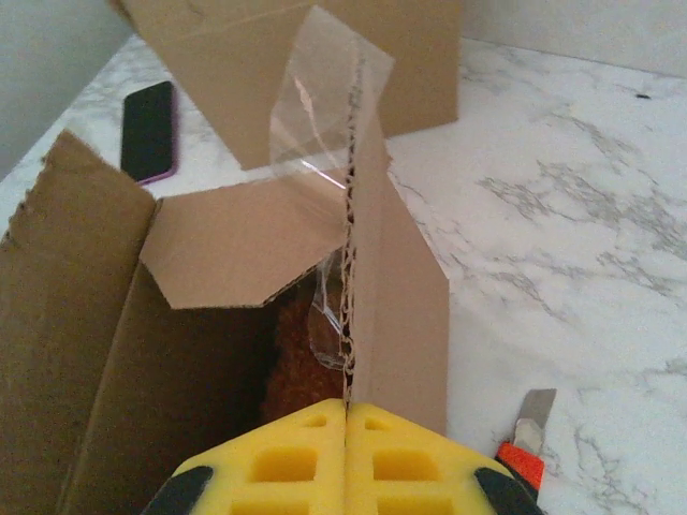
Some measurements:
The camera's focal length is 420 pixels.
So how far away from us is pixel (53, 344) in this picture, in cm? 17.4 centimeters
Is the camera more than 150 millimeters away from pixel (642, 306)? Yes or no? yes
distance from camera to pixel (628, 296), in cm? 31.7 centimeters
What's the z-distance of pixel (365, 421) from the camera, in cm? 8.2 centimeters
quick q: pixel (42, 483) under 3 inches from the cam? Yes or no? no
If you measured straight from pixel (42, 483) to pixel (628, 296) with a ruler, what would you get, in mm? 374 millimeters
